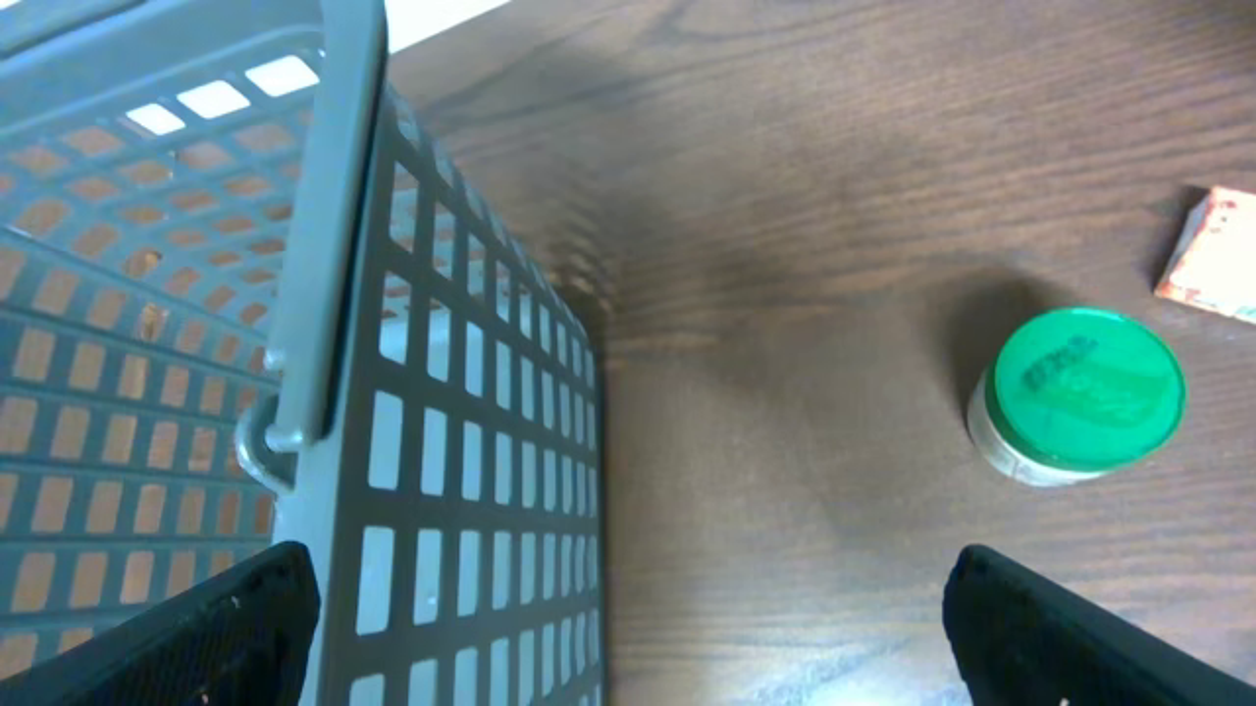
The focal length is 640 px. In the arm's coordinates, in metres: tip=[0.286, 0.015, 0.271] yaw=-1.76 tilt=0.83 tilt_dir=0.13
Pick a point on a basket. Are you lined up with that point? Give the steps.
Basket: at (299, 369)
Where the gripper would land, going straight down: (794, 570)
Offset right in the image ≈ -0.071 m
Offset up in the image ≈ 0.038 m
Image right, in the arm's axes = (cos(yaw), sin(yaw)) = (cos(-1.76), sin(-1.76)) = (-0.188, -0.982)
Image up, in the arm's axes = (-sin(yaw), cos(yaw)) = (0.982, -0.188)
Move = offset right × image right + offset up × image up = -0.071 × (-0.188, -0.982) + 0.038 × (0.982, -0.188) = (0.051, 0.063) m
Goal = tip + move = (0.286, 0.015) + (0.051, 0.063) = (0.337, 0.078) m
Length of the move = √(0.051² + 0.063²) = 0.081 m
Lined up (within 0.02 m)? 0.081 ≥ 0.02, so no
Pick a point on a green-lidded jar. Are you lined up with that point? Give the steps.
Green-lidded jar: at (1080, 395)
Where the gripper would land, going straight down: (794, 570)
Offset right in the image ≈ 0.124 m
Offset up in the image ≈ 0.067 m
Image right, in the arm's axes = (cos(yaw), sin(yaw)) = (cos(-1.76), sin(-1.76)) = (-0.188, -0.982)
Image up, in the arm's axes = (-sin(yaw), cos(yaw)) = (0.982, -0.188)
Move = offset right × image right + offset up × image up = 0.124 × (-0.188, -0.982) + 0.067 × (0.982, -0.188) = (0.042, -0.134) m
Goal = tip + move = (0.286, 0.015) + (0.042, -0.134) = (0.328, -0.119) m
Length of the move = √(0.042² + (-0.134)²) = 0.140 m
Lined up (within 0.02 m)? 0.140 ≥ 0.02, so no
